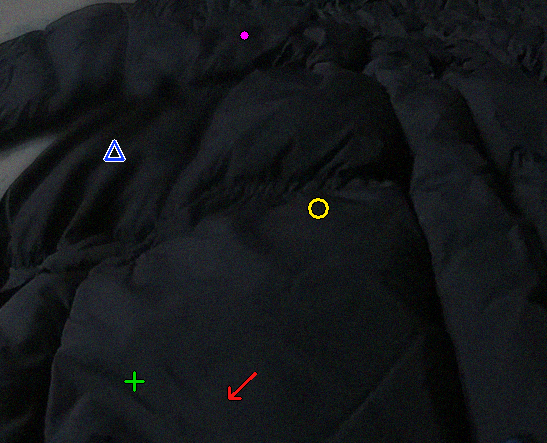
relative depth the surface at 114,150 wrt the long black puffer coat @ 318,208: 7 centimetres
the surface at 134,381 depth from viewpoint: 16 centimetres
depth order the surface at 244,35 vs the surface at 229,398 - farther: The surface at 244,35
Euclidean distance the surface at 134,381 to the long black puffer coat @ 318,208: 11 centimetres
